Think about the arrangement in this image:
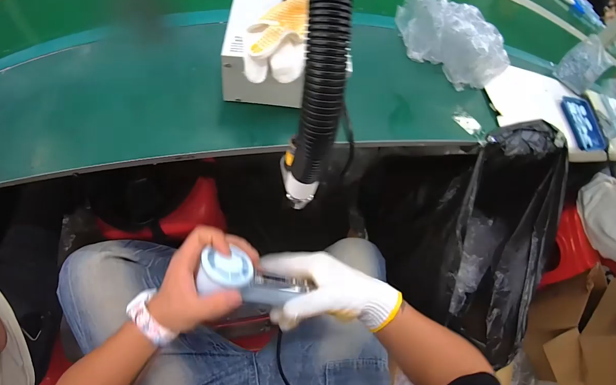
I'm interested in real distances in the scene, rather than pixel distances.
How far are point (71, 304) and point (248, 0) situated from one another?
1.648 feet

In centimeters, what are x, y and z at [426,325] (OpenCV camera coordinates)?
(15.7, 16.7, 36.3)

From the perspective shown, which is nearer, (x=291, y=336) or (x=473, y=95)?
(x=291, y=336)

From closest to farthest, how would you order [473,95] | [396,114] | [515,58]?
[396,114], [473,95], [515,58]

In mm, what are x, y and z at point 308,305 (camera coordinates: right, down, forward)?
(2, 130, 351)

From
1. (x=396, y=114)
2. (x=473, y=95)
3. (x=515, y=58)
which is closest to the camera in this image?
(x=396, y=114)

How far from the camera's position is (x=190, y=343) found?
439 millimetres

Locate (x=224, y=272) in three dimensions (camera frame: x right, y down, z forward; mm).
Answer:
(-84, 81, 308)

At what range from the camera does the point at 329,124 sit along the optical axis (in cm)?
20.6

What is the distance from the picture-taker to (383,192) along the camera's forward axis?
97.2cm

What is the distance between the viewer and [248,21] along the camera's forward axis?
1.146 ft

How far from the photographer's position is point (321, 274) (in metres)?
0.381

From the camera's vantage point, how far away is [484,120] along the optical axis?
55.4 centimetres

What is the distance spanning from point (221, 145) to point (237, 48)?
0.138m

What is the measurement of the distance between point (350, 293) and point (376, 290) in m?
0.037

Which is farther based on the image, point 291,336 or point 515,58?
point 515,58

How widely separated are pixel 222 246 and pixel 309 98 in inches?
7.58

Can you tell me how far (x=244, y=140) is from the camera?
43.4 cm

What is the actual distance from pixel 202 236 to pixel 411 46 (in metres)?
0.504

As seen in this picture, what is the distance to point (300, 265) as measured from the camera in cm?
38.7

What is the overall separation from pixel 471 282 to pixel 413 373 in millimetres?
466

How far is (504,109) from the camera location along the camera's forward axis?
559 millimetres
